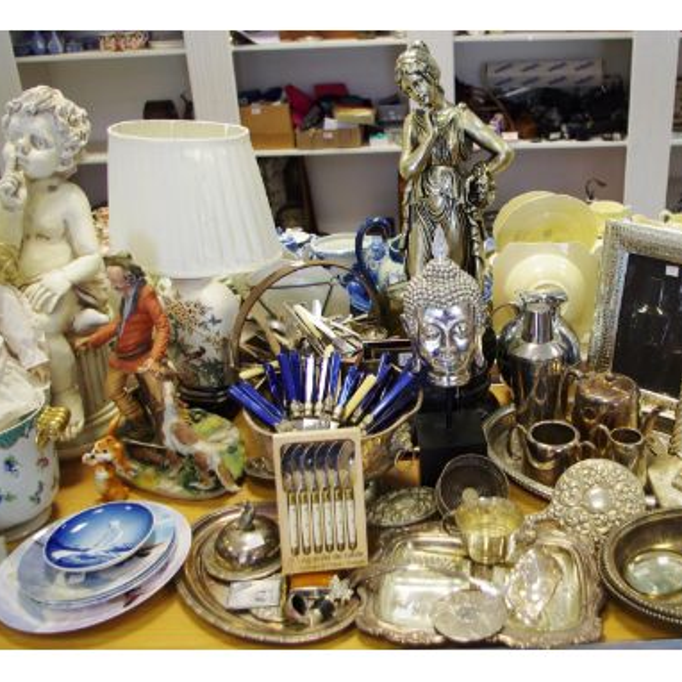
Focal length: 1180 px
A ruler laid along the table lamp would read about 0.43 m.
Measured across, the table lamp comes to 0.24 m.
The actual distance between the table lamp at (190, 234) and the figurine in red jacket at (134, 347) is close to 0.20 m.
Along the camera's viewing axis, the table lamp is 1.72 m out.
